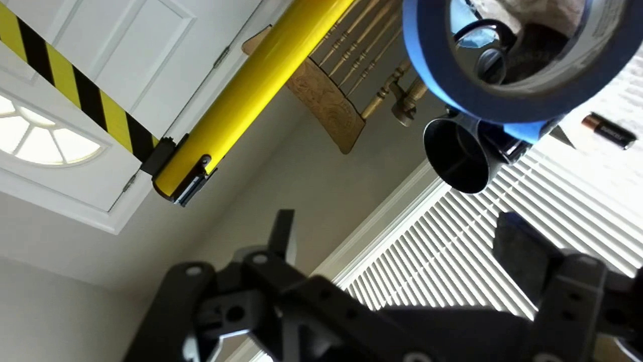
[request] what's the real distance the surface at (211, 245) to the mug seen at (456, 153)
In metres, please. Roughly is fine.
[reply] 1.9 metres
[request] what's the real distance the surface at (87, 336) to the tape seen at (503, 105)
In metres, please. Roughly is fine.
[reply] 2.5 metres
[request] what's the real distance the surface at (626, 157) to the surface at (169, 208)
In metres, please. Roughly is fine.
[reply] 2.1 metres
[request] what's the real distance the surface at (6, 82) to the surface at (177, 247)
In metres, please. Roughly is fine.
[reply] 1.2 metres
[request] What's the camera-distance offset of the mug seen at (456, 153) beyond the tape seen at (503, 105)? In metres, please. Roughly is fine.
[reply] 0.2 metres
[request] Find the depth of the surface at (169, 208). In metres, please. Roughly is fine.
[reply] 2.1 metres
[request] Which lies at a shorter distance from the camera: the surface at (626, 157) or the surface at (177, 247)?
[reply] The surface at (626, 157)
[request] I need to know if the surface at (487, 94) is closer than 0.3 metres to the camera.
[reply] Yes
